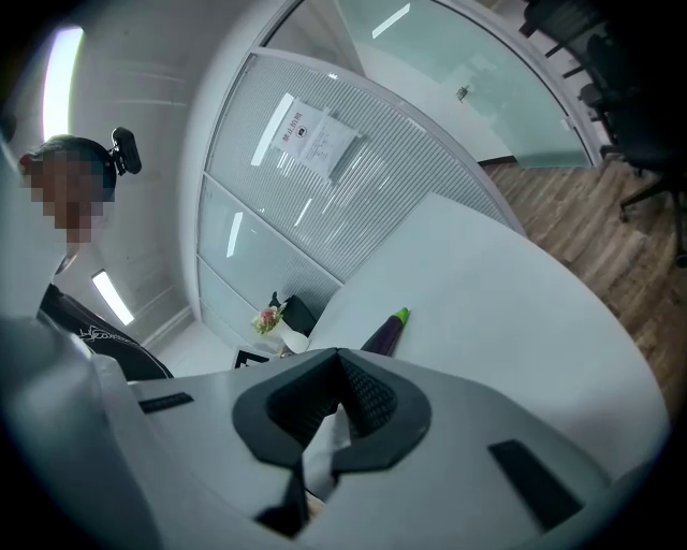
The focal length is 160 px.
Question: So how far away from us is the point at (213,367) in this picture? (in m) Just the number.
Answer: 2.48

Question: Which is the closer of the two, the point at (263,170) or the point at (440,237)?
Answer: point at (440,237)

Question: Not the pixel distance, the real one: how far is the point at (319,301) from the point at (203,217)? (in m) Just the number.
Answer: 1.54

